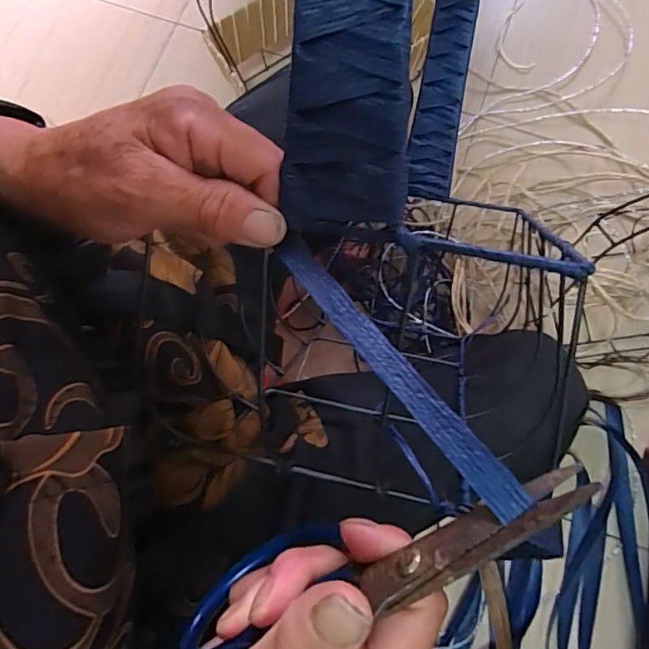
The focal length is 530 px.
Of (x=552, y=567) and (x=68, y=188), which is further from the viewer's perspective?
(x=552, y=567)

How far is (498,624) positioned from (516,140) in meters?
0.751

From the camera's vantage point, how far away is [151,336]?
30.7 cm

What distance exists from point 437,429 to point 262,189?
0.396 feet

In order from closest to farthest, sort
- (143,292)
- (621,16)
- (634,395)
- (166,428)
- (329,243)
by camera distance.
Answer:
(166,428)
(143,292)
(329,243)
(634,395)
(621,16)

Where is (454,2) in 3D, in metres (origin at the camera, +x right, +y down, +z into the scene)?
(0.132, -0.327, 0.497)

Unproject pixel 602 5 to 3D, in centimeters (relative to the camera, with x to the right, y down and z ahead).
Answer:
(53.4, -61.7, 94.4)

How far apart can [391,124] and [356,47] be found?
0.105ft

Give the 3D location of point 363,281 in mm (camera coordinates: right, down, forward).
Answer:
(65, -76, 865)

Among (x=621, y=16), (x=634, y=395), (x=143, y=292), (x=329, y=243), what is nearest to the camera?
(x=143, y=292)

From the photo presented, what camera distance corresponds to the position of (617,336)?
0.843 m

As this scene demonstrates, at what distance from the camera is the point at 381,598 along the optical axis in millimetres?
188

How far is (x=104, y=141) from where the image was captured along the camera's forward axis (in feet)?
0.664

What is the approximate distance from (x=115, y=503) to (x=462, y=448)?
129mm

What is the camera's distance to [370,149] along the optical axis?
205 millimetres

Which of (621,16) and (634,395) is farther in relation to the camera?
(621,16)

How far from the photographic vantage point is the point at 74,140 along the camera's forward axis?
206mm

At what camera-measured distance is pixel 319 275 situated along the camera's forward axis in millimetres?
225

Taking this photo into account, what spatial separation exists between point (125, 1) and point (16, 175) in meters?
0.975

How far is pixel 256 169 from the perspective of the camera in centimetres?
21.8

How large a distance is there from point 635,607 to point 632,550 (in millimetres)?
75

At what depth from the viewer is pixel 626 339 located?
0.840 metres
